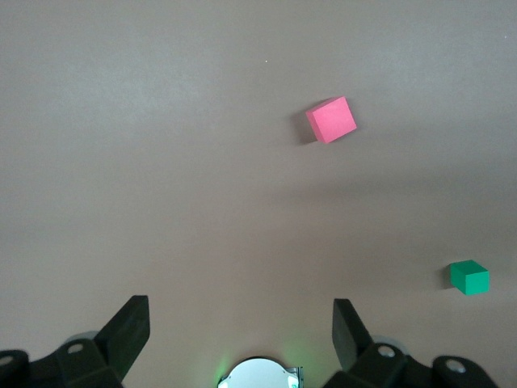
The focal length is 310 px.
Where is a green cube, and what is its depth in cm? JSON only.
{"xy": [469, 276], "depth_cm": 63.4}
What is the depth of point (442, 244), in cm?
66.8
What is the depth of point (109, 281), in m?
0.656
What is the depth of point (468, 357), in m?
0.755
